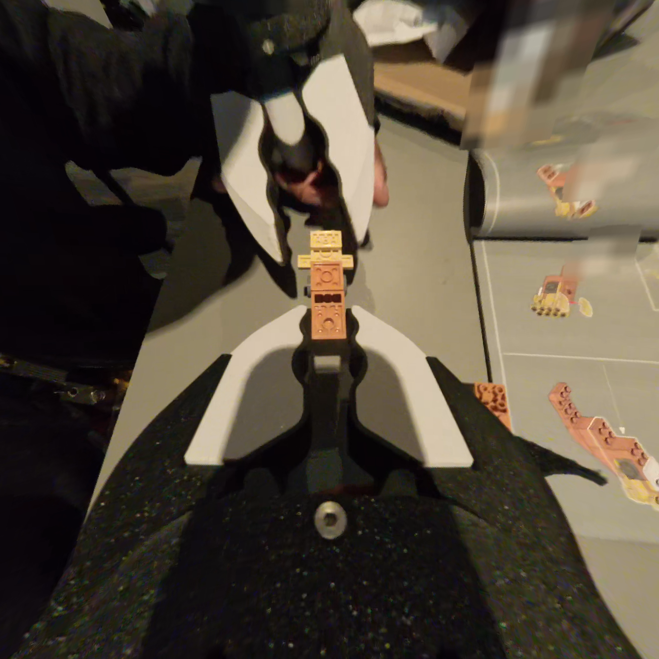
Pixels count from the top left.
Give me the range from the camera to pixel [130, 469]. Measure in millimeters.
61
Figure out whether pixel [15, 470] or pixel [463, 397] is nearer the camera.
pixel [463, 397]
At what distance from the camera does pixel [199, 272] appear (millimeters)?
229
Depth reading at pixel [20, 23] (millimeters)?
211
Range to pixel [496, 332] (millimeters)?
183
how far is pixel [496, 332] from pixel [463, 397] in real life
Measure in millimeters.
127
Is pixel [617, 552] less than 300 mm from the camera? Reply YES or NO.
YES
